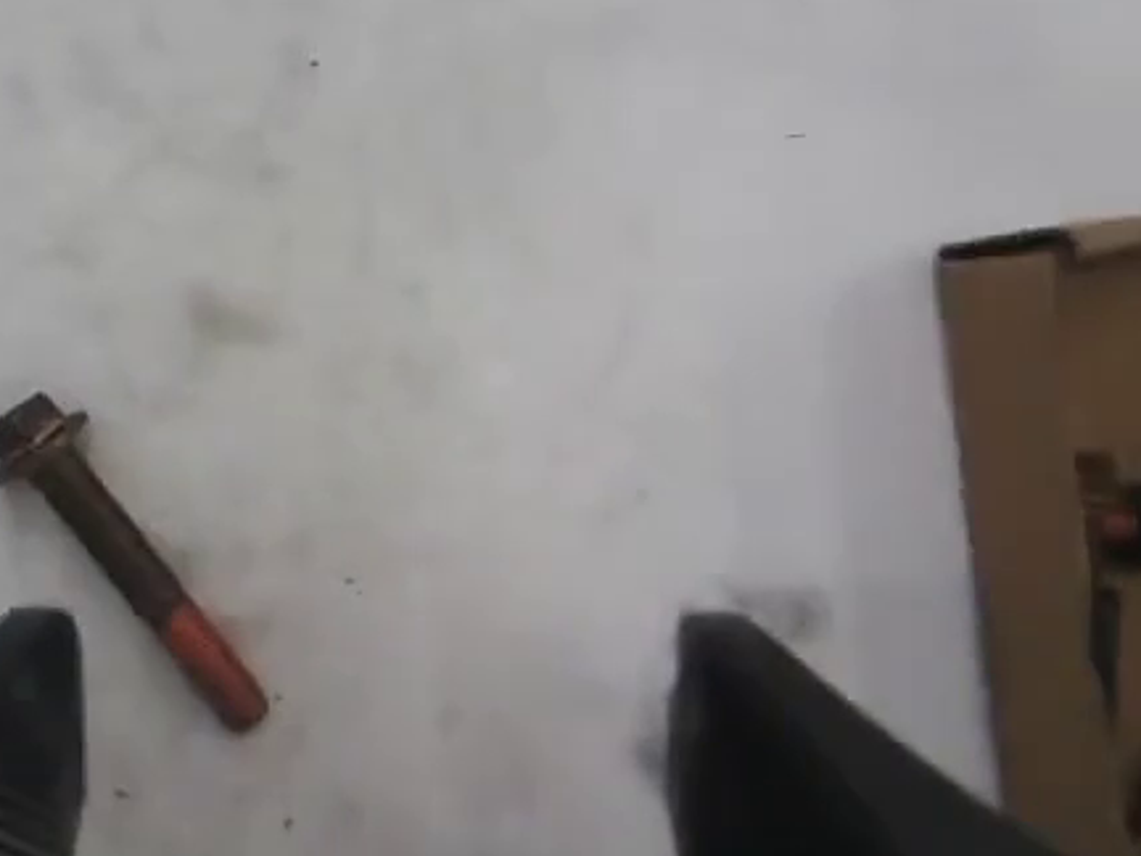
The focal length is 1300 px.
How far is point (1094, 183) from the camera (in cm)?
29.7
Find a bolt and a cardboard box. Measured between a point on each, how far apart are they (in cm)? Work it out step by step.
Bolt: pixel (125, 556), depth: about 24.2 cm
Cardboard box: pixel (1097, 537), depth: about 28.3 cm
Difference in the image plane: about 20.2 cm
Depth difference = 28.3 - 24.2 = 4.1 cm
Straight-line distance = sqrt(difference in the image plane^2 + depth difference^2) = sqrt(20.2^2 + 4.1^2) = 20.6 cm
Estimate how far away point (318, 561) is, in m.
0.259
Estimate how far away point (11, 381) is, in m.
0.249
